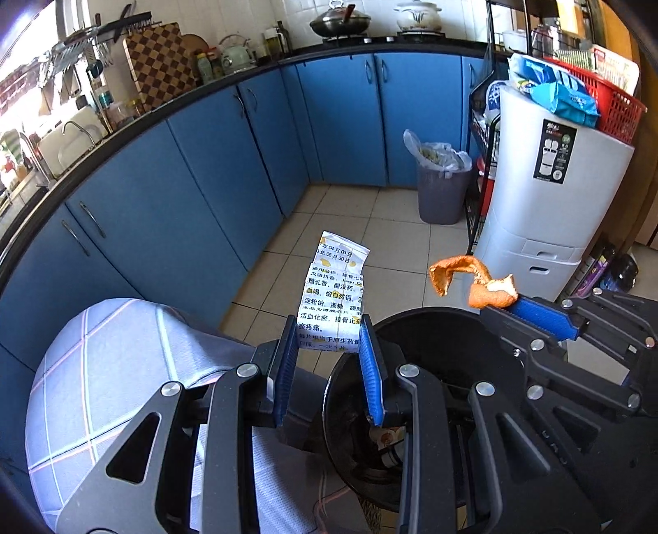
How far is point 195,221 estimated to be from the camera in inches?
28.98

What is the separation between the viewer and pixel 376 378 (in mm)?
77

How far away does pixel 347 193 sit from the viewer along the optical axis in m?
1.376

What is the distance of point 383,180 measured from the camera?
129.6 cm

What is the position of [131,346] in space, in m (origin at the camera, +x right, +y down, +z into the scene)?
(-0.219, 0.091, 0.209)

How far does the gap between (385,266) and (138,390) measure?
934mm

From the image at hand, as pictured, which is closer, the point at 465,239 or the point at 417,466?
the point at 417,466

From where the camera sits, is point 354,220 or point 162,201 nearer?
point 162,201

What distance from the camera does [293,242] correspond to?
118.3cm

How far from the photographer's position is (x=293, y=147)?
1200 millimetres

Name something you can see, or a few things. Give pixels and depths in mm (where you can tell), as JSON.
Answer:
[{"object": "white cylindrical appliance", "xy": [546, 205]}, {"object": "grey basket-weave waste bin", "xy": [443, 192], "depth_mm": 958}, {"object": "folded paper medicine box", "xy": [333, 291], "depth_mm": 124}, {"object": "red basket", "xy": [605, 102]}]

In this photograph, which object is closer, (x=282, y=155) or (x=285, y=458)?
(x=285, y=458)

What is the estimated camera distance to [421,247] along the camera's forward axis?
1033 millimetres

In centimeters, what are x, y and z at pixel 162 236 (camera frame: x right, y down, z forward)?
(-48.1, -8.1, 62.1)

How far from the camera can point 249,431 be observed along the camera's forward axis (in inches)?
2.37

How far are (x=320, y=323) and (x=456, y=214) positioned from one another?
1.131 metres

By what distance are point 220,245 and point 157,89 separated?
0.807 m

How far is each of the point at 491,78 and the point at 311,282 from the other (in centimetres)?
108.4
